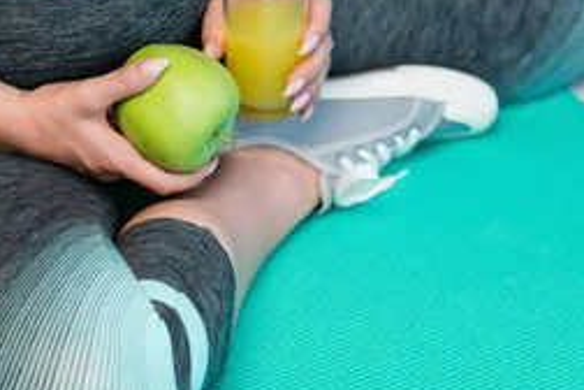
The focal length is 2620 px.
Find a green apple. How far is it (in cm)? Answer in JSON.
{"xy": [181, 110], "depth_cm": 173.9}
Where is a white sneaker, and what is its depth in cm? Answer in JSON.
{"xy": [376, 126], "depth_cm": 197.0}
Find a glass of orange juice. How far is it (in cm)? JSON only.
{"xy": [263, 12], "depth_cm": 182.7}
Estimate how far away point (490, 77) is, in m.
2.040
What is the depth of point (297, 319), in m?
1.837
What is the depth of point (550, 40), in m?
2.038
